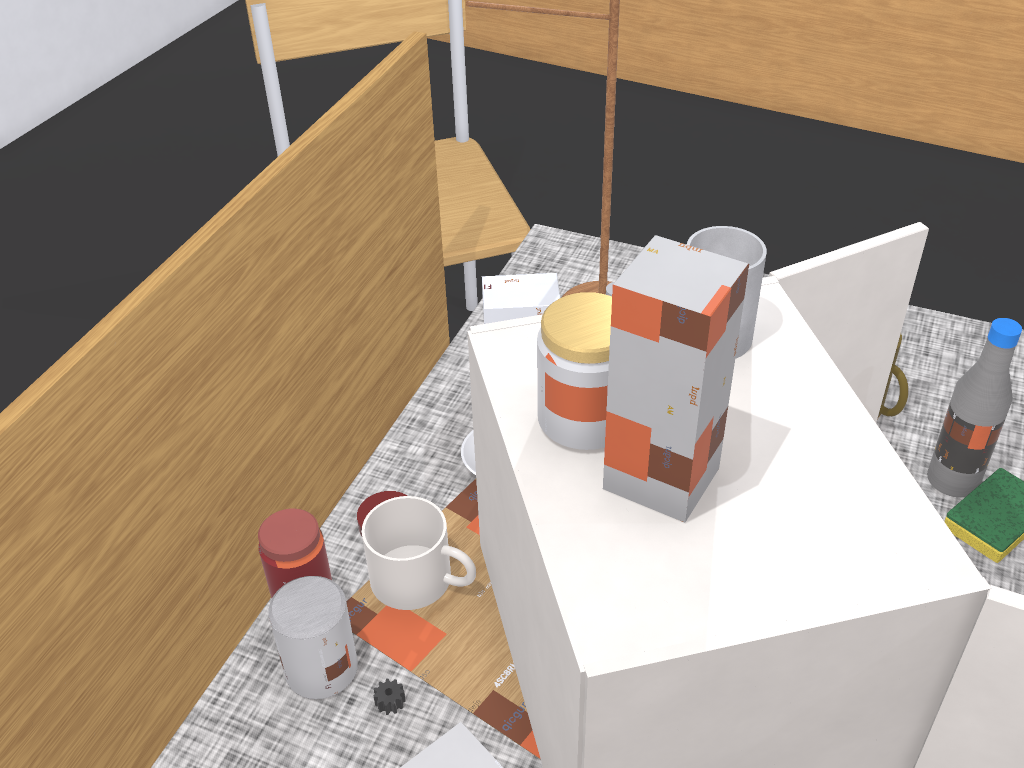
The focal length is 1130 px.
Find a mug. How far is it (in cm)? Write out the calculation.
Position in the image: (408, 538)
Opposite edges: (384, 501), (434, 600)
Apparent span = √((434 - 384)² + (600 - 501)²) = 111 px
True span ≈ 11.9 cm
Distance from the camera = focal length × true span / apparent span = 1130 × 11.9 / 111 = 121.1 cm
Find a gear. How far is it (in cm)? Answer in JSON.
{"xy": [389, 696], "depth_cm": 110.9}
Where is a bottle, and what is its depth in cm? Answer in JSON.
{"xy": [975, 415], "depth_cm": 122.6}
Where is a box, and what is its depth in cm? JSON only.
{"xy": [671, 373], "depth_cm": 79.1}
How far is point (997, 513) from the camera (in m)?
1.257
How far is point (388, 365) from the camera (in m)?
1.783
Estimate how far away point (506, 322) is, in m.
1.068
